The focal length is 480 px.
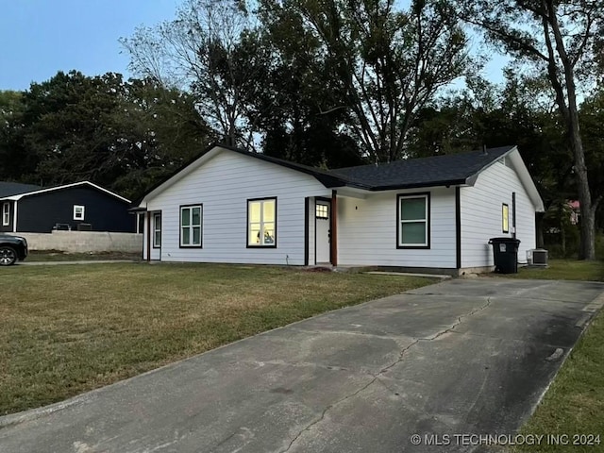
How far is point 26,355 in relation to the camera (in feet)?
16.4

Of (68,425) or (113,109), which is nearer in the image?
(68,425)

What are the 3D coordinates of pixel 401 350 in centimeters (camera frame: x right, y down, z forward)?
(107, 134, 518)

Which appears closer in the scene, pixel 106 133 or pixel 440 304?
pixel 440 304

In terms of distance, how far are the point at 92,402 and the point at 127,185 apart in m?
36.0

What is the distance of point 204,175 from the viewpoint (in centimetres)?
1791

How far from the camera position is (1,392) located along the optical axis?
3965 millimetres

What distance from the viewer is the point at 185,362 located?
484 centimetres

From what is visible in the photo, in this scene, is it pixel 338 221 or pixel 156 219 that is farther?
pixel 156 219

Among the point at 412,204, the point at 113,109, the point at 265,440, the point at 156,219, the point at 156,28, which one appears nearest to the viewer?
the point at 265,440

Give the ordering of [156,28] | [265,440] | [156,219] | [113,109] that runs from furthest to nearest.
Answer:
[113,109] → [156,28] → [156,219] → [265,440]

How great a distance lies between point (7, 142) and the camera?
43.0 meters

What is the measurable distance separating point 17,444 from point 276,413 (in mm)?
1718

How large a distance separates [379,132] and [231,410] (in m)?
31.6

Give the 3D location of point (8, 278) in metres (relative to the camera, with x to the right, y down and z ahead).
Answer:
(-7.22, 1.29, 11.82)

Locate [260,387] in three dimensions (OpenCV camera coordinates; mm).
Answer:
(-352, 1380, 4129)

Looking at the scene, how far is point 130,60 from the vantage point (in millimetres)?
30547

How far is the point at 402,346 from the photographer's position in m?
5.34

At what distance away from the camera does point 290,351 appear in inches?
206

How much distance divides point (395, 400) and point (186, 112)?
97.6 ft

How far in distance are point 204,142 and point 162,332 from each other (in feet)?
90.8

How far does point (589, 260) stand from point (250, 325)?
19860 mm

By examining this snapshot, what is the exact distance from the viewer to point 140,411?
11.9 ft
